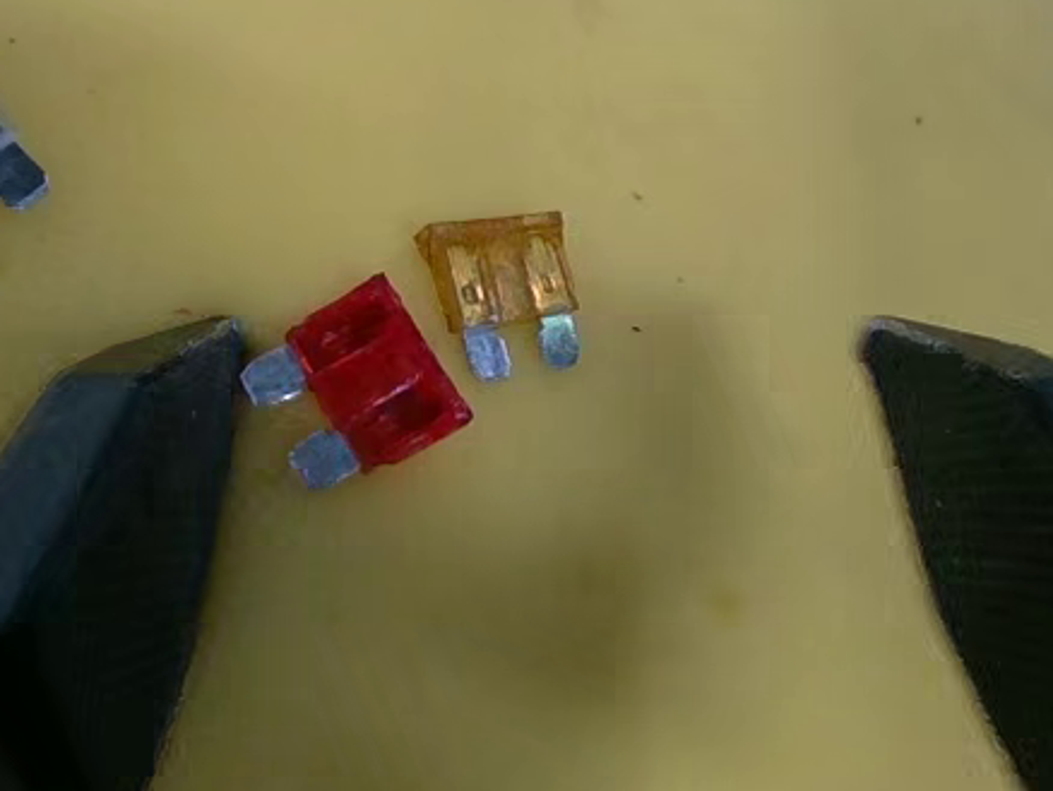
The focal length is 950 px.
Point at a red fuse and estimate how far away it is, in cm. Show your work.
Pixel: (361, 359)
Edges: (305, 317), (395, 460)
Size in the image = √((395 - 305)² + (460 - 317)²) = 169 px
Physical size ≈ 1.8 cm
Depth = focal length · physical size / size in the image = 950 · 1.8 / 169 = 10.1 cm
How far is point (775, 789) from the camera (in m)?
0.101
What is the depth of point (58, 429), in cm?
7.0
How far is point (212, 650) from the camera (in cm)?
8.6
